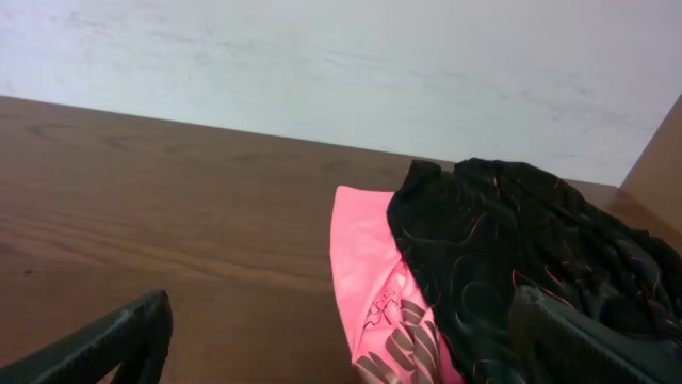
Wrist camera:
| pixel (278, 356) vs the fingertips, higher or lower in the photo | lower |
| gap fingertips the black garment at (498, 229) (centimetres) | 36.2 |
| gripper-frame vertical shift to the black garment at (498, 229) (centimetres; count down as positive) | 13.8 |
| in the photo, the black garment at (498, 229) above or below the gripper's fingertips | above |
